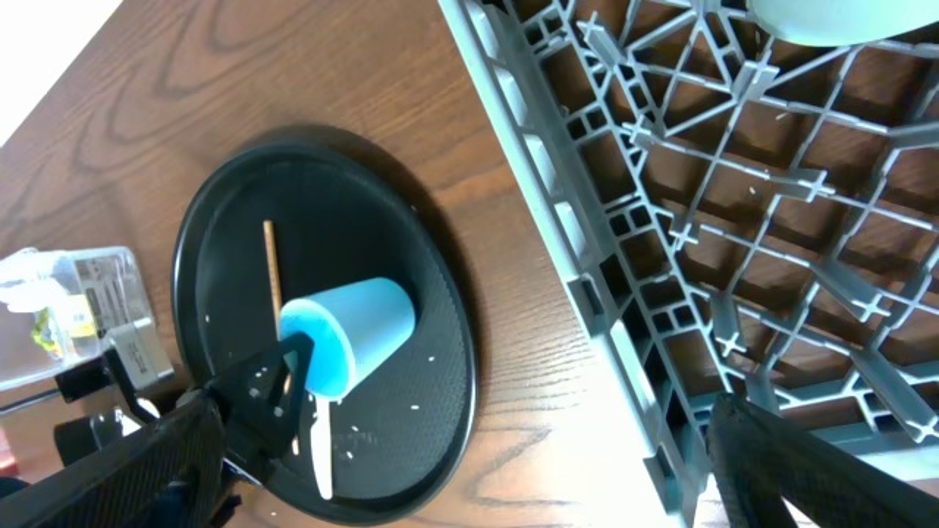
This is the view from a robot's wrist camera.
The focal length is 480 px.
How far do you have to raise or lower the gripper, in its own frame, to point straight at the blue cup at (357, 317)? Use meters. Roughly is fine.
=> Down by 0.10m.
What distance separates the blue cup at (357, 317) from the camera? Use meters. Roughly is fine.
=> 0.33m.
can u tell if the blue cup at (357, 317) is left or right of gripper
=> Left.
